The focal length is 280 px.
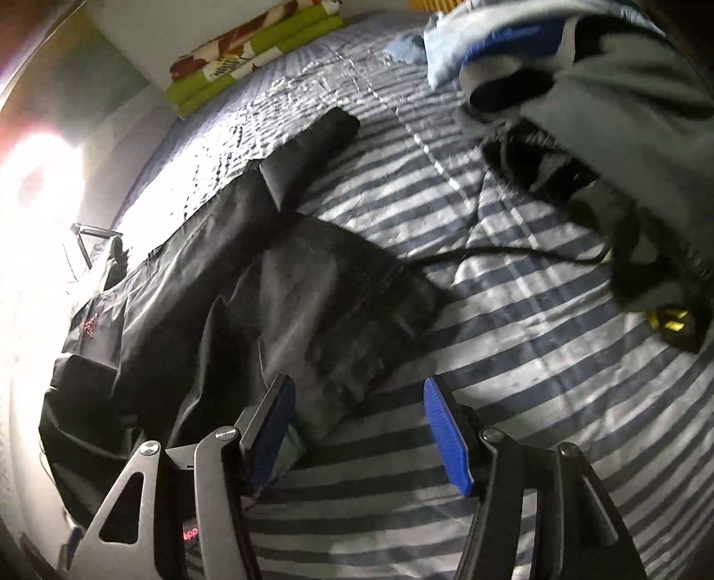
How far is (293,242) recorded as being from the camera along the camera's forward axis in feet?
0.60

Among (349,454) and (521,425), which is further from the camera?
(349,454)

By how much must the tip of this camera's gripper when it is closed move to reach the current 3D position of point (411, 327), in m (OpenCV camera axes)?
(0.025, -0.026, 0.003)

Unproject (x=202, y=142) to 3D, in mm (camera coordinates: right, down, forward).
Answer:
(-342, -361, 452)

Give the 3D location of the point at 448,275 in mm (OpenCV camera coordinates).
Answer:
(48, -16, 137)

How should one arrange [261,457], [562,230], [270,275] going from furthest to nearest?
[270,275] → [562,230] → [261,457]

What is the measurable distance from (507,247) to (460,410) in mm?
93

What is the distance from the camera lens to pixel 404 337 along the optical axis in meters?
0.13

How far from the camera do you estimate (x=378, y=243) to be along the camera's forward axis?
161mm

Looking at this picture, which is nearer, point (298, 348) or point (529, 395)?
point (529, 395)

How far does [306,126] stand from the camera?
0.27m

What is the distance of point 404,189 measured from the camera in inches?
6.70

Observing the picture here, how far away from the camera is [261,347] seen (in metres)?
0.16

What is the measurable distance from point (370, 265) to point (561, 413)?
0.414 feet

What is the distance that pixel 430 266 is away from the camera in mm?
142

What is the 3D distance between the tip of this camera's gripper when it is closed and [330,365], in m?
0.02

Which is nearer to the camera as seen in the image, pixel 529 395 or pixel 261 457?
pixel 261 457

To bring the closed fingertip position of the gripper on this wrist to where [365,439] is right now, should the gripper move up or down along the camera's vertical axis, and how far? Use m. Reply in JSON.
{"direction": "down", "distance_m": 0.028}

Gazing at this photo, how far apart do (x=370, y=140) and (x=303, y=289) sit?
0.15 meters

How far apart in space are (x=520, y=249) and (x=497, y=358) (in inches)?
2.40

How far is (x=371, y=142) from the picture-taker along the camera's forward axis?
0.20 m

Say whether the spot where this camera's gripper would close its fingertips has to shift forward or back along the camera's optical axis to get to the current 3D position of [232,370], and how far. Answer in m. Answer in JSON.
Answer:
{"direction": "forward", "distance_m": 0.032}

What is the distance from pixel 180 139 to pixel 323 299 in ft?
3.05

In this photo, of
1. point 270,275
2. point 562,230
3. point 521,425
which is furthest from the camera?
point 270,275

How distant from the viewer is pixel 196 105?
2.528 ft

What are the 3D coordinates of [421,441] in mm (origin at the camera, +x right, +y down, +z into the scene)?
(29, 61, 112)

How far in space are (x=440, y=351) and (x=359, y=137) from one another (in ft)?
0.66
